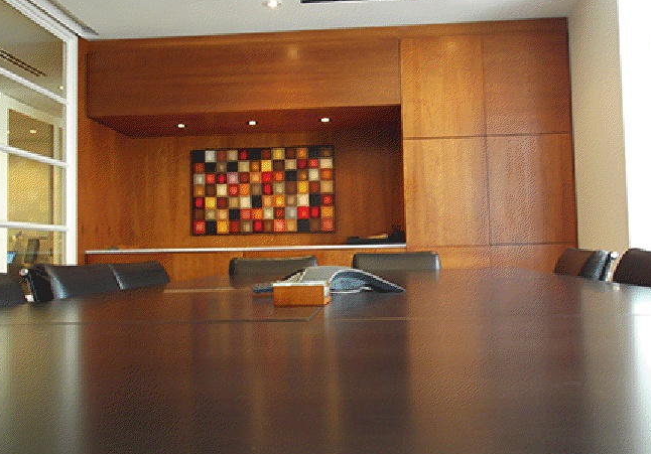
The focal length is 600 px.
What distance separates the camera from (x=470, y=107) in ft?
16.2

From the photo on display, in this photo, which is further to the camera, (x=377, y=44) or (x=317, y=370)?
(x=377, y=44)

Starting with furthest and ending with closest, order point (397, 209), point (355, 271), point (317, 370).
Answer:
point (397, 209) → point (355, 271) → point (317, 370)

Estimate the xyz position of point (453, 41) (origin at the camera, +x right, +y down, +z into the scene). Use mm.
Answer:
(1067, -1540, 4960)

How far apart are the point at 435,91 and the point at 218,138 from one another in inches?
90.4

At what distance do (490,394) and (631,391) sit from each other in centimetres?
9

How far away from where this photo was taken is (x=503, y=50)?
493cm

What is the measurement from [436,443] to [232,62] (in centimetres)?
506

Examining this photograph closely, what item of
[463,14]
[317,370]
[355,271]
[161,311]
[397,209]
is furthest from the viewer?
[397,209]

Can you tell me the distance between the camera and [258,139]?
6.02m

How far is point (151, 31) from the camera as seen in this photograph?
4976 millimetres

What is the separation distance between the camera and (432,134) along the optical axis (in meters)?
4.93

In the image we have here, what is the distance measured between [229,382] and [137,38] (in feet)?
17.2

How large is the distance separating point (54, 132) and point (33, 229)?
855mm

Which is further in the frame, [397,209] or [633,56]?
[397,209]

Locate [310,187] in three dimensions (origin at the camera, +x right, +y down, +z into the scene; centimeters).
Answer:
(-14, -39, 591)

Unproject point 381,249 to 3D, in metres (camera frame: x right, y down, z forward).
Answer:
(0.46, 0.18, 4.93)

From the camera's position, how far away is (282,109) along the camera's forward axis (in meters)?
5.00

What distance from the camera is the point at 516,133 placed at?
193 inches

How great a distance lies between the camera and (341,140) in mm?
5939

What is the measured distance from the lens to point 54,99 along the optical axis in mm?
4751

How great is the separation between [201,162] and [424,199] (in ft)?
7.85
